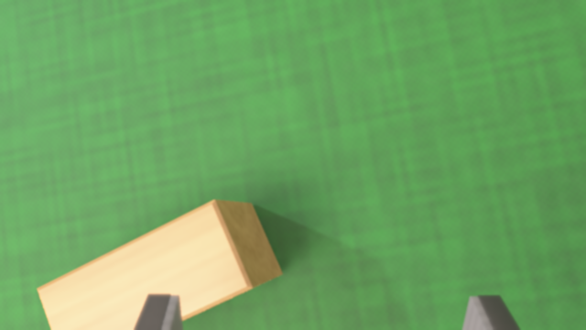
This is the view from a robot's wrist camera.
**Question:** what is distance of pixel (502, 10) to the camera
Give it in millimeters. Format: JSON
**Answer:** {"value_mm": 189}

**Question:** what is distance of the block at (167, 262) to the camera
Give it in millimeters. Format: JSON
**Answer:** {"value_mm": 162}

**Question:** what is distance of pixel (543, 146) to the camera
Give it in millimeters. Format: JSON
**Answer:** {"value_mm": 181}

**Question:** what is distance of pixel (445, 106) to the camera
Give it in millimeters. Format: JSON
**Answer:** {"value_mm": 189}

**Question:** what is distance of pixel (103, 48) to the camera
Give it in millimeters. Format: JSON
**Answer:** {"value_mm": 221}

**Question:** what is distance of pixel (337, 252) to the camera
Give it in millimeters. Format: JSON
**Answer:** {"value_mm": 192}

**Question:** How much farther from the viewer is pixel (146, 40) than pixel (507, 26) in millimeters? Format: JSON
**Answer:** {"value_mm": 30}

